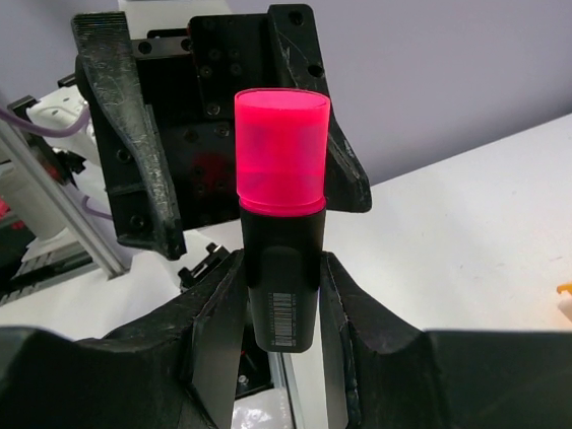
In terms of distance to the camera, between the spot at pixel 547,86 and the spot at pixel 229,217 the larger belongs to the spot at pixel 547,86.
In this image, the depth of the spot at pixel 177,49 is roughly 19.3 cm.
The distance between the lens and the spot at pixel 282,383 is 49.3 cm.
